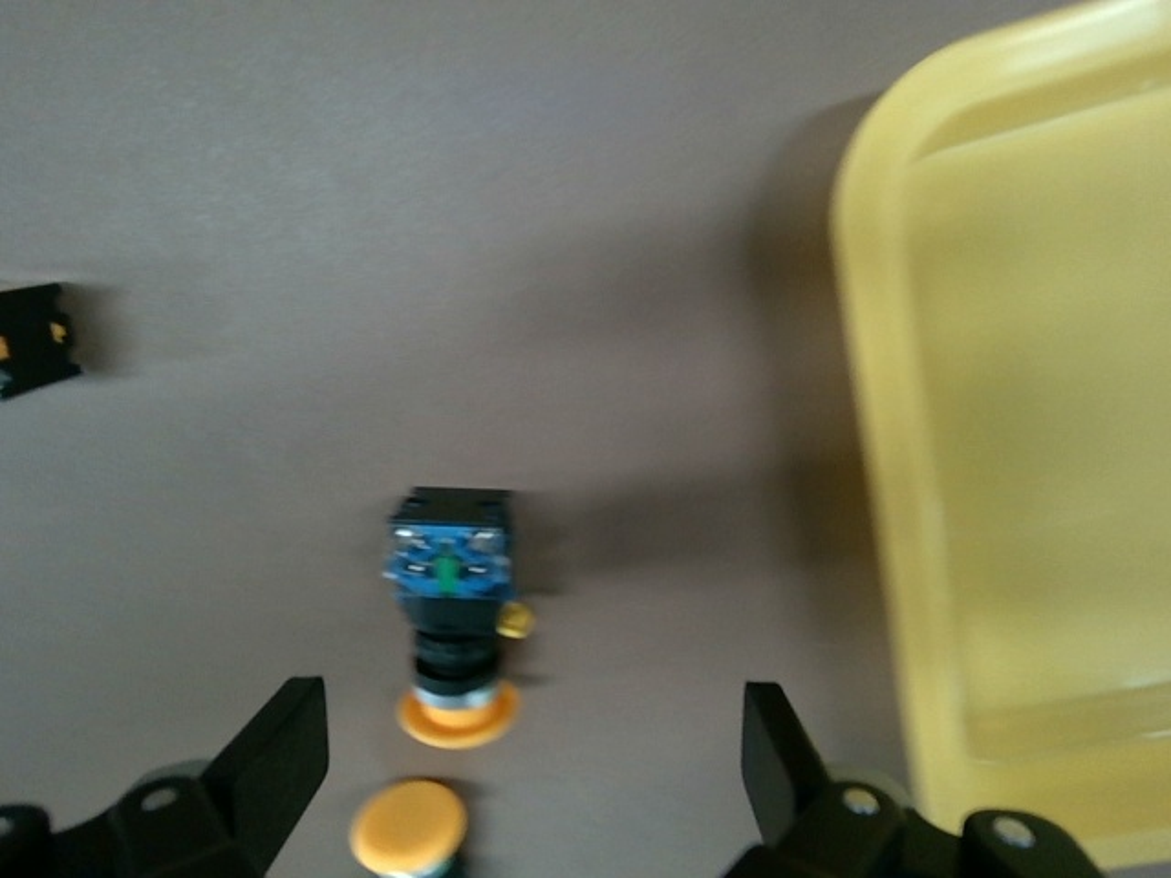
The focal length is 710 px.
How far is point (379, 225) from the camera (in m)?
0.204
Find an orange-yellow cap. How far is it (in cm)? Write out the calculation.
Pixel: (408, 831)
Edge pixels: (352, 826), (465, 826)
Size in the image = 465 − 352 = 113 px
Actual size ≈ 4.0 cm
Depth = focal length × actual size ÷ size in the image = 710 × 4.0 ÷ 113 = 25.1 cm
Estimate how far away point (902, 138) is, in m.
0.165
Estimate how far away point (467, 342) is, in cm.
21.5
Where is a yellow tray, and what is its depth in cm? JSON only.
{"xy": [1001, 202], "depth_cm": 19.7}
